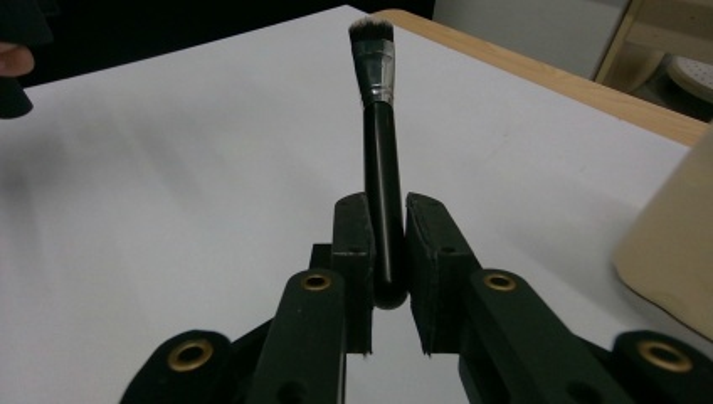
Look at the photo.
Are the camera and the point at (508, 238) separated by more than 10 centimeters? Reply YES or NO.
YES
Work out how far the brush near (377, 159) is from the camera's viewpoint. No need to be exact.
roughly 10 centimeters
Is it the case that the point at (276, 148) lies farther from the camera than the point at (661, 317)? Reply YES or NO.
YES
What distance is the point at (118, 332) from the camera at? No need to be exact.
roughly 19 centimeters
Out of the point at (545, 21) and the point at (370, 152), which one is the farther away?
the point at (545, 21)
